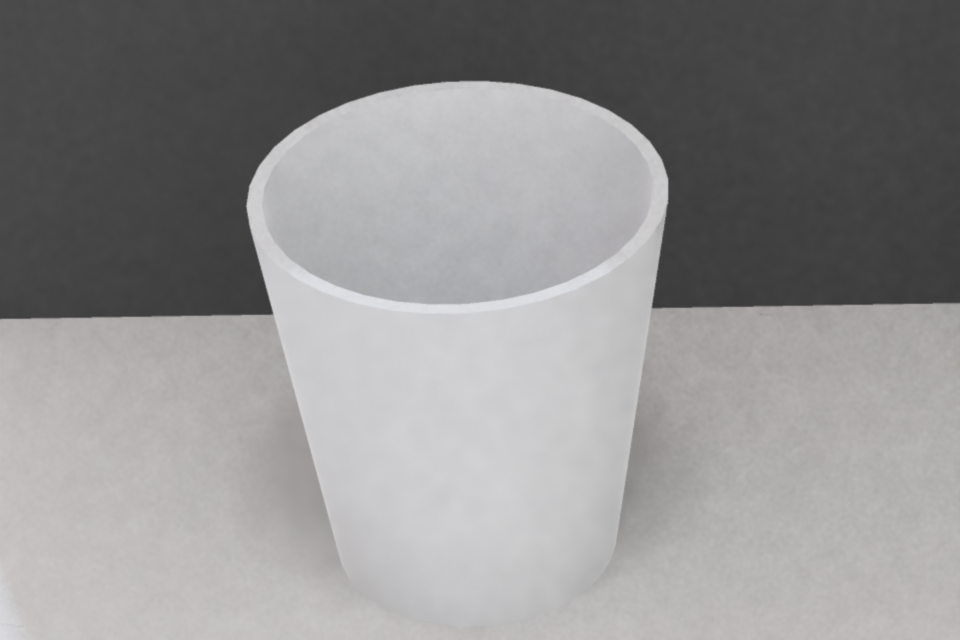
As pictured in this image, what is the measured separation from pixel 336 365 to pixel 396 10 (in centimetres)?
11.5

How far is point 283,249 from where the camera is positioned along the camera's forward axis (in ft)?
2.663

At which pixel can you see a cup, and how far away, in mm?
[474,397], 778 mm

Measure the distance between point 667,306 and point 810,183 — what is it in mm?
46

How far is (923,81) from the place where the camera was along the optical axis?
87.6 cm

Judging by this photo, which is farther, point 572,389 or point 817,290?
point 817,290

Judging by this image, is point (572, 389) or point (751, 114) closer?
point (572, 389)

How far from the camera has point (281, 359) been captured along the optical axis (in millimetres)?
903

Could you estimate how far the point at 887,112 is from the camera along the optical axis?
88.1cm

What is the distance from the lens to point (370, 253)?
838 millimetres

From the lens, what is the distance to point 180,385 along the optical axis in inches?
35.31

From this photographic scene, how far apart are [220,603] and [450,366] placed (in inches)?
3.62

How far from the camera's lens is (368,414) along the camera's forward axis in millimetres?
788

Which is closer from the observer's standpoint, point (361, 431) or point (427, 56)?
point (361, 431)

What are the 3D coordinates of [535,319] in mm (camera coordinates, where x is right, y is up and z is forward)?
(11, 0, 768)

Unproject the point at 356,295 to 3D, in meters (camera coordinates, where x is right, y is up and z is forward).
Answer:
(-0.024, 0.005, 0.769)

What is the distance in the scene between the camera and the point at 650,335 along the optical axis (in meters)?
0.905

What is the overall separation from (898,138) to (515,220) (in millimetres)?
98
